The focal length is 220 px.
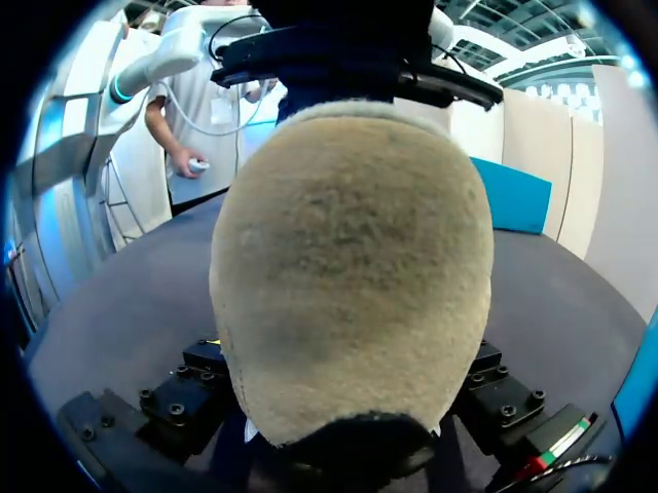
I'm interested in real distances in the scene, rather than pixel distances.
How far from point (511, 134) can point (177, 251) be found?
2.468m

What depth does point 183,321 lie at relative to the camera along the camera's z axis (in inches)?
5.34

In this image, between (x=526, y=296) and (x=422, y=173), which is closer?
(x=422, y=173)

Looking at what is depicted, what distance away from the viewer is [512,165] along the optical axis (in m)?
1.498

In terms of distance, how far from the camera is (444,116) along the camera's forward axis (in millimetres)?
1320

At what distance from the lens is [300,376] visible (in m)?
0.043

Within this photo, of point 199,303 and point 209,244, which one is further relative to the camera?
point 209,244

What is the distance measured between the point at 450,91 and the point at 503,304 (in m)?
0.193

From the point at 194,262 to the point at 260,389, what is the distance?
0.798 feet

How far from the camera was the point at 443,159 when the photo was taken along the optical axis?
0.043 m

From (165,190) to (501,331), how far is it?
9.639 feet

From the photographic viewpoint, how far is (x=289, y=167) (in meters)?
0.043

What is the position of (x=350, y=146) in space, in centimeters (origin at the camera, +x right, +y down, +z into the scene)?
(0.1, -2.2, 4.2)

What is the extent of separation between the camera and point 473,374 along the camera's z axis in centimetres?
5.9

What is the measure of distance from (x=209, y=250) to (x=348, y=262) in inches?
11.10

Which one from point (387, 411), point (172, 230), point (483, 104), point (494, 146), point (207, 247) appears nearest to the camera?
point (387, 411)

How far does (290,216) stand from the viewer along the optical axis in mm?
43

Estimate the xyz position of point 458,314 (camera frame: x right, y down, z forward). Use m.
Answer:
(0.028, 0.015, 0.046)

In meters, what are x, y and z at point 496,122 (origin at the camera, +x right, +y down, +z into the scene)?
(1.443, -1.230, 1.385)

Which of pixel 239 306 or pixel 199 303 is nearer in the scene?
pixel 239 306

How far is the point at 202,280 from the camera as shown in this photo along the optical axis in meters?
0.190

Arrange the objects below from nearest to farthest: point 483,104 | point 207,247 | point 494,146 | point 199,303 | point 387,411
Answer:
1. point 387,411
2. point 483,104
3. point 199,303
4. point 207,247
5. point 494,146

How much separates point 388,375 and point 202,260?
0.265 m
